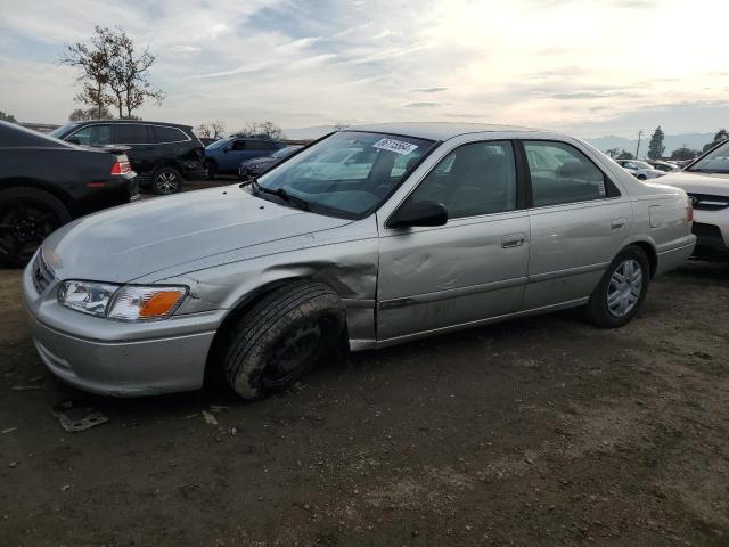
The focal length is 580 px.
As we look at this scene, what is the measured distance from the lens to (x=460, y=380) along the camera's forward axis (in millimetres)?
3484

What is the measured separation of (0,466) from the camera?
2400 millimetres

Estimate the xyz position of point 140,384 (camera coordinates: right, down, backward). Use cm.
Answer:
(-102, 51, -266)

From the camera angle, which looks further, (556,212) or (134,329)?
(556,212)

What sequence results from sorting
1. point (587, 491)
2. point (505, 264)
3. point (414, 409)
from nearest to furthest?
point (587, 491), point (414, 409), point (505, 264)

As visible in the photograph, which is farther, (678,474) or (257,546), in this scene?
(678,474)

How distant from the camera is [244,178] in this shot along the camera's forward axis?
722 inches

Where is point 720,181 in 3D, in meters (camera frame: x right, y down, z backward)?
(3.71, -0.96, -6.06)

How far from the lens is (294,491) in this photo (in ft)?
7.75

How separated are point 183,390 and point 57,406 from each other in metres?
0.68

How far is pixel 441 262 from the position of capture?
3373mm

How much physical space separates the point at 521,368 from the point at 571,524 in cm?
150

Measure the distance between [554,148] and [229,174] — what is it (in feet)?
56.7

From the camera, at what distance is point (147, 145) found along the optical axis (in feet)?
40.5

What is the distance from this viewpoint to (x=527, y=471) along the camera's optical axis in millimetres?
2605

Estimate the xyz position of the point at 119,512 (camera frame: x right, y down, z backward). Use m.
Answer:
(-0.92, 0.89, -2.18)

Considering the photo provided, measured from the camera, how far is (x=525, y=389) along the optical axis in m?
3.42

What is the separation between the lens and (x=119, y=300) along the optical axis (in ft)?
8.57

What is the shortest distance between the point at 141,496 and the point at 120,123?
11115 mm

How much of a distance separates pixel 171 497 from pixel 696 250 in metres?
5.76

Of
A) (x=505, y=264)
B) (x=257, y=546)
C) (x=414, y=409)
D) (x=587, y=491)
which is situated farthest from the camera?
(x=505, y=264)

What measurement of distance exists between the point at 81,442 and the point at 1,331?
1644mm
